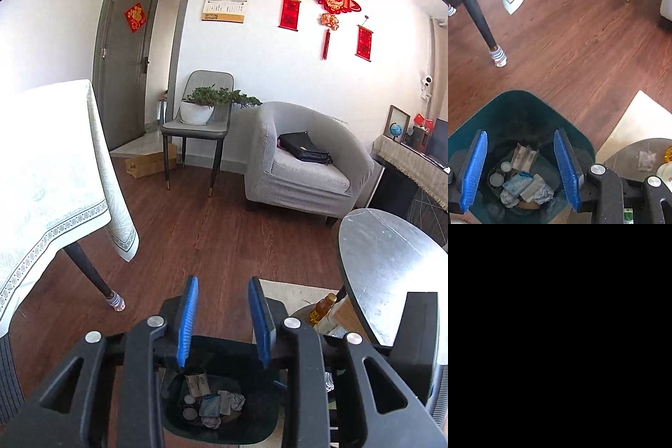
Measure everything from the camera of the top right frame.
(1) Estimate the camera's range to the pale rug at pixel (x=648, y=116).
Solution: Around 690 millimeters
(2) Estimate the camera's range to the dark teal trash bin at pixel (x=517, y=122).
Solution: Around 476 millimeters
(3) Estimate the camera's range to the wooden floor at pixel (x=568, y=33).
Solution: Around 862 millimeters
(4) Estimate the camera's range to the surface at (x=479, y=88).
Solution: Around 681 millimeters
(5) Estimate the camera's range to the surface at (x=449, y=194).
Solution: Around 63 millimeters
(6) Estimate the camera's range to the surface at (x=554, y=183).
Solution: Around 549 millimeters
